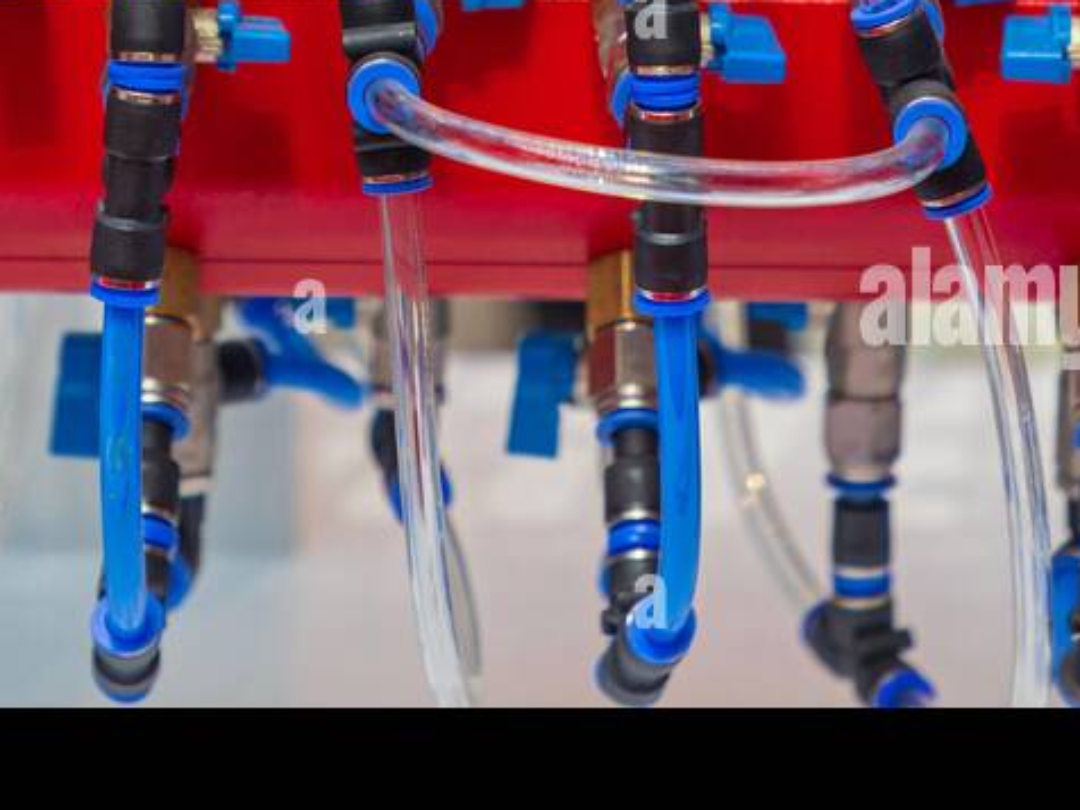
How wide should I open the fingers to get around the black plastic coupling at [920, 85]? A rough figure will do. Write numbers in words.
thirteen millimetres

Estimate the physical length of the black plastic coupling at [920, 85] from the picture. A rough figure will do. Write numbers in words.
thirty-seven millimetres

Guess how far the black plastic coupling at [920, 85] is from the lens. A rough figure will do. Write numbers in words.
seven hundred eighty-six millimetres

